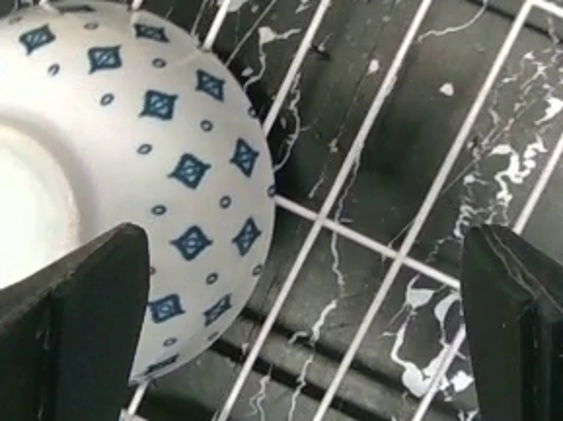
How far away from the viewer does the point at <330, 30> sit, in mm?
About 265 mm.
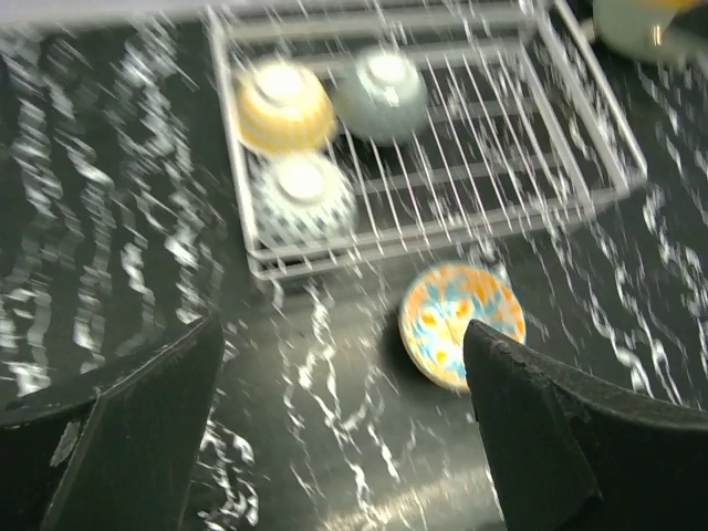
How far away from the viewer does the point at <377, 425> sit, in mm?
About 440 mm.
